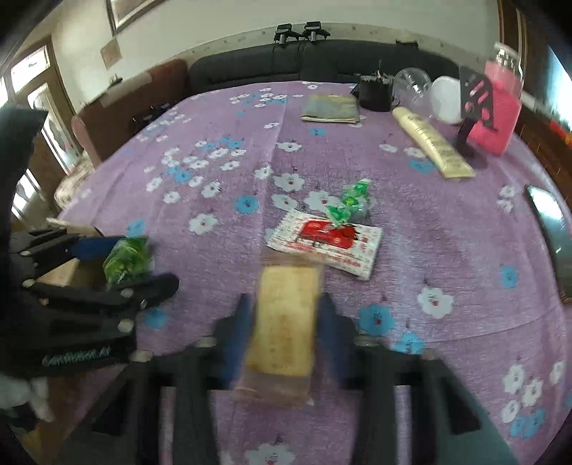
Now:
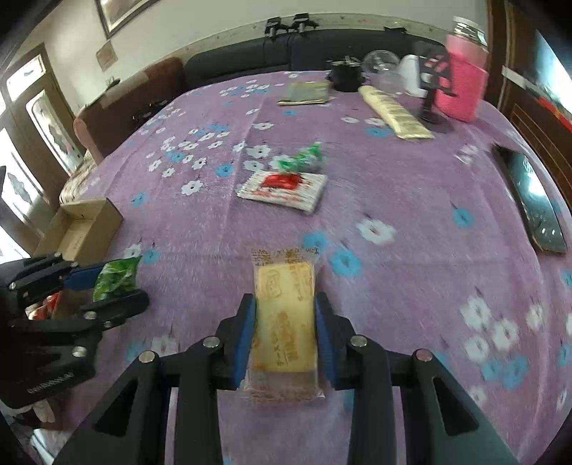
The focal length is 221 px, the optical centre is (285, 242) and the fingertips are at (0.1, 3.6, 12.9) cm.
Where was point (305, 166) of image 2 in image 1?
[358, 214]
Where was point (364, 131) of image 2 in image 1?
[406, 164]
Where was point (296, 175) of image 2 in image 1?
[349, 228]
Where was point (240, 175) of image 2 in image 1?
[269, 215]
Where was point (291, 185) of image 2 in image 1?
[343, 241]
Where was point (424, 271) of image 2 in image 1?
[479, 344]
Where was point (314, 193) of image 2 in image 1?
[371, 254]
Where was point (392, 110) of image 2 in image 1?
[434, 142]
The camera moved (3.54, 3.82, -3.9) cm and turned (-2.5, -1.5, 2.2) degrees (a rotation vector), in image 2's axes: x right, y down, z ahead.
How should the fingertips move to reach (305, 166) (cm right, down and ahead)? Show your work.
In image 1: (358, 214)
Lens distortion: small
Without the rotation = (358, 214) rotated by (2.5, 1.5, -2.2) degrees = (364, 201)
Disparity in x = 364 - 305 = 59 px
Pixels from centre = 364 - 285 = 79 px
Depth = (focal length · move right - pixels from centre · move ahead) / disparity = (221 · 3.54 - 79 · (-3.9)) / 59 = (782.34 - (-308.1)) / 59 = 1090.44 / 59 = 18.5 cm
Right of the camera ≈ 1.8 cm
Down from the camera ≈ -6.7 cm
Offset = (right, down, depth) - fingertips = (1.8, -6.7, 18.5) - (0.1, 3.6, 12.9) = (1.7, -10.3, 5.6) cm
Between the fingers? no
